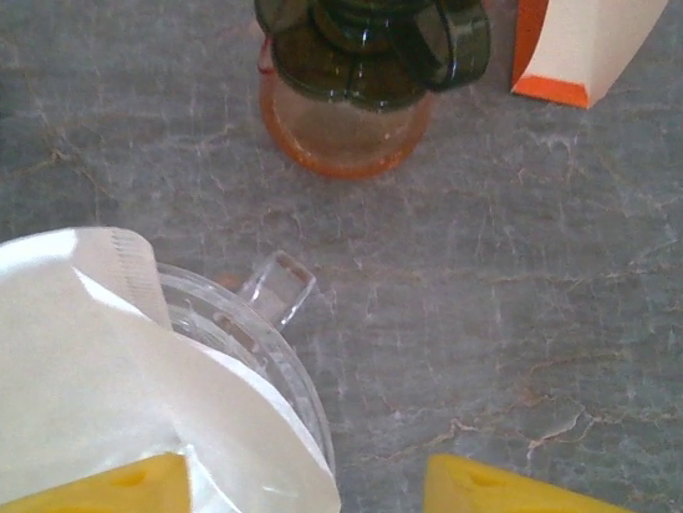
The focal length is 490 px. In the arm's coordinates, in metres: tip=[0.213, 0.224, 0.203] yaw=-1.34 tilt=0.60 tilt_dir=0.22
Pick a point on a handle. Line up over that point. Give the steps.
Handle: at (457, 44)
Spot straight below the gripper: (304, 404)
Error right in the image ~ 0.046 m
Error up in the image ~ 0.117 m
Image right, in the arm's axes = (cos(yaw), sin(yaw)) = (cos(-1.34), sin(-1.34)) = (0.229, -0.973)
Image up, in the arm's axes = (-sin(yaw), cos(yaw)) = (0.973, 0.229)
Move = error right * image right + error up * image up = 0.046 * (0.229, -0.973) + 0.117 * (0.973, 0.229) = (0.124, -0.018) m
Target = tip + move = (0.213, 0.224) + (0.124, -0.018) = (0.337, 0.206) m
Distance to move = sqrt(0.124**2 + (-0.018)**2) = 0.125 m
Already lined up (within 0.02 m)? 0.125 >= 0.02, so no
